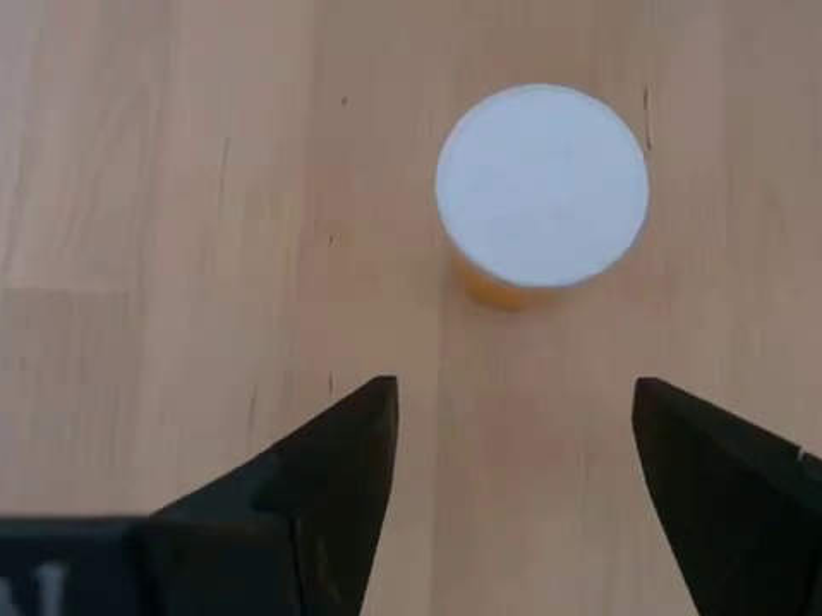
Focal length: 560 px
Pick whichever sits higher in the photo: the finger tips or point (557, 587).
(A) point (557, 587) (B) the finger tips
B
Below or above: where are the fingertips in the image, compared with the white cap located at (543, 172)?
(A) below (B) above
A
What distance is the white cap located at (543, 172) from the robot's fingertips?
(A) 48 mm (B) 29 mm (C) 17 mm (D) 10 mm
A
